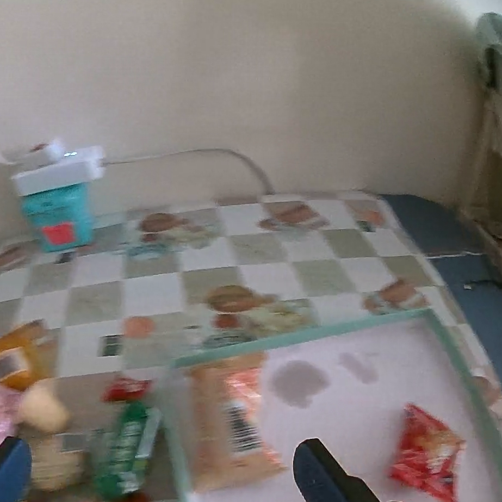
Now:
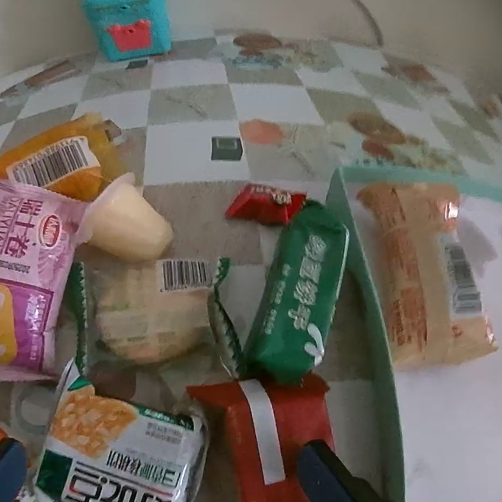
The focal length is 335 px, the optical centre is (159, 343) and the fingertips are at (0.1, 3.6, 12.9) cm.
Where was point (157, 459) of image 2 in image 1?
out of view
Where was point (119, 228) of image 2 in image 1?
[36, 415]
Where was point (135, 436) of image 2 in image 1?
out of view
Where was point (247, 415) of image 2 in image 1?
out of view
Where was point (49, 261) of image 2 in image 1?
out of view
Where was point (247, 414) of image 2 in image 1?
out of view
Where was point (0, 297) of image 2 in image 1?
out of view
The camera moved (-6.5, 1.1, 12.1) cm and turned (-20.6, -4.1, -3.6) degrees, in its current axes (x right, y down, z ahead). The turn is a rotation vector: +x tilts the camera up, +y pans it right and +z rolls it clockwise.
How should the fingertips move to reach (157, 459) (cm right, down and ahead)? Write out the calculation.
Match in image 1: out of view, so can't triangulate
Depth ~ 12.1 cm
Right of the camera ~ -0.1 cm
Down from the camera ~ 4.4 cm
From the fingertips = (right, down, depth) - fingertips = (-0.1, 4.4, 12.1) - (0.1, 3.6, 12.9) = (-0.2, 0.8, -0.8) cm
Between the fingers? yes
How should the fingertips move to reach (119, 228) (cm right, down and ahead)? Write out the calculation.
Match in image 1: (36, 415)
Lens distortion: too large to triangulate
Depth ~ 15.1 cm
Right of the camera ~ -1.9 cm
Down from the camera ~ -5.5 cm
From the fingertips = (right, down, depth) - fingertips = (-1.9, -5.5, 15.1) - (0.1, 3.6, 12.9) = (-2.0, -9.1, 2.2) cm
Between the fingers? no
